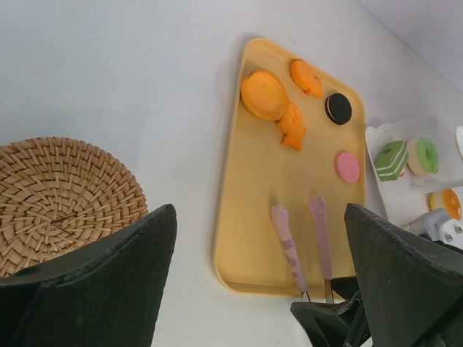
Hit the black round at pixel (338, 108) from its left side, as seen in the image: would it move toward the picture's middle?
no

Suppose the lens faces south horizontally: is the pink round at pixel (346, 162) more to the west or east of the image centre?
west

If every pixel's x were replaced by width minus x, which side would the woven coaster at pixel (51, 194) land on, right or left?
right

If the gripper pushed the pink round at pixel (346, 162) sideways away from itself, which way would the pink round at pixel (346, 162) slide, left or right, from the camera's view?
right

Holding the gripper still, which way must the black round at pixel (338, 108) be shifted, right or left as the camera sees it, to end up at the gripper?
left

